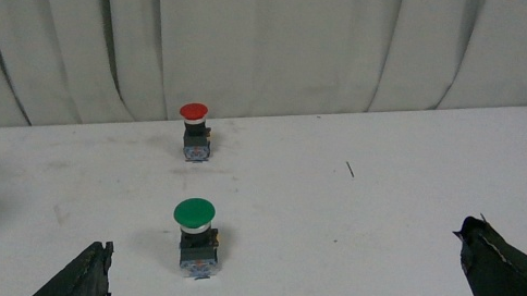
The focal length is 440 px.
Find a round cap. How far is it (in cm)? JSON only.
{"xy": [193, 212], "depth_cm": 40.0}
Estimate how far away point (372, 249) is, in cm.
45.9
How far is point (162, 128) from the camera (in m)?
0.694
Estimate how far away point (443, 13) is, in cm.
60.9
